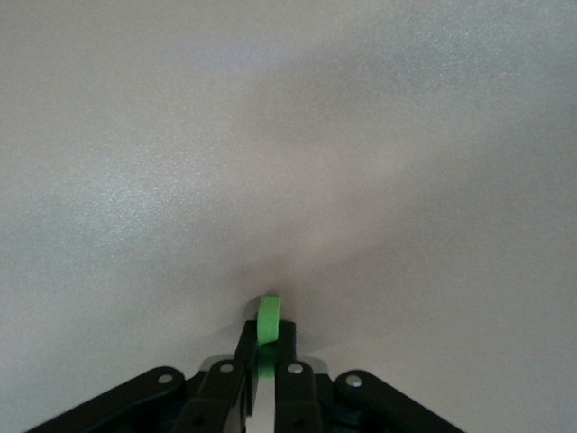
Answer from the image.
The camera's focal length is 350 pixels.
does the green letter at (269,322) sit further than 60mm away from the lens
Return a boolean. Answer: true
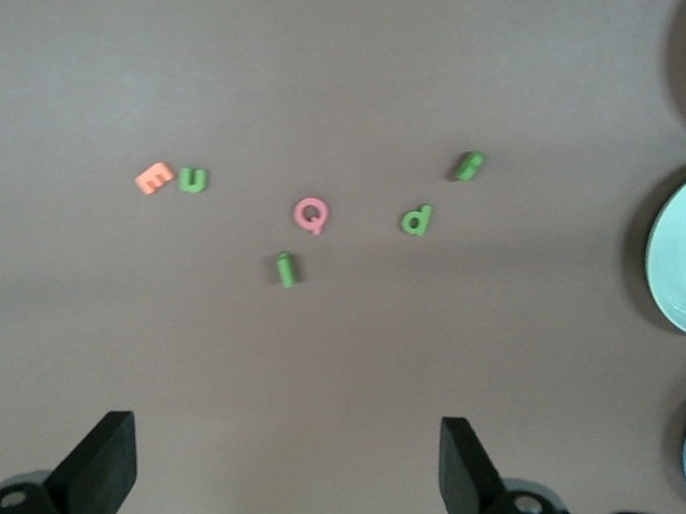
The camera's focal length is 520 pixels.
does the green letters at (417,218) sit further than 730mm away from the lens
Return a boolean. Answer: false
